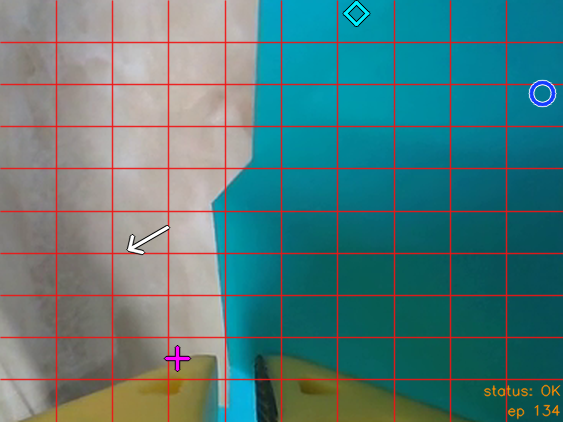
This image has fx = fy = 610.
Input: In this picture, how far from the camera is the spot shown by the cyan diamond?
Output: roughly 70 millimetres
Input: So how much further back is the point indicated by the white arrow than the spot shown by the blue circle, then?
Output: roughly 78 millimetres
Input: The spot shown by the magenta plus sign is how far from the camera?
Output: roughly 130 millimetres
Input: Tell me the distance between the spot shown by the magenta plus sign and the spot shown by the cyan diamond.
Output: roughly 87 millimetres
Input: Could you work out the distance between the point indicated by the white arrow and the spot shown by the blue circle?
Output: roughly 99 millimetres
